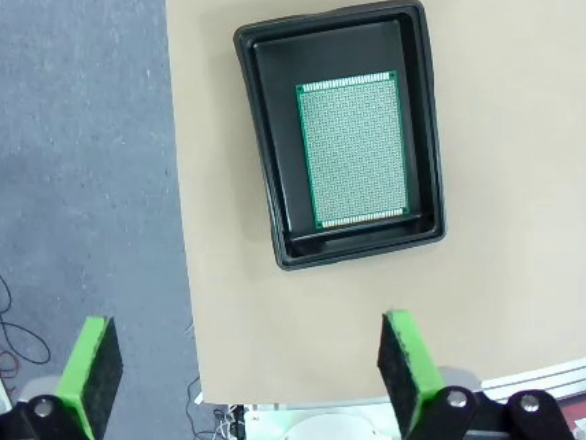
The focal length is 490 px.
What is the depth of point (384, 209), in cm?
39.9
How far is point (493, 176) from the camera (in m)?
0.392
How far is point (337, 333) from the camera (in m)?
0.436
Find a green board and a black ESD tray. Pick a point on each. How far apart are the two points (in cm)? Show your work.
Green board: pixel (351, 114), depth ≈ 37.8 cm
Black ESD tray: pixel (286, 52), depth ≈ 36.4 cm
Offset in the image plane ≈ 6.8 cm
Depth offset = 37.8 - 36.4 = 1.4 cm
Straight-line distance = √(offset in the image plane² + depth offset²) = √(6.8² + 1.4²) = 6.9 cm
